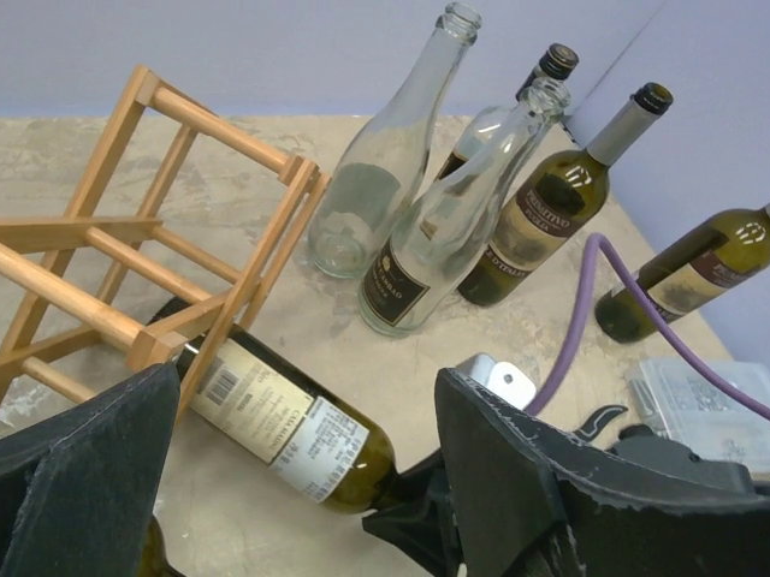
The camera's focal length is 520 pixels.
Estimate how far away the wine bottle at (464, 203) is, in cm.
43.8
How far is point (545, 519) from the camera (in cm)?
7.3
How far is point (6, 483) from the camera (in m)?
0.069
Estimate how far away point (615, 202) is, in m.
0.854
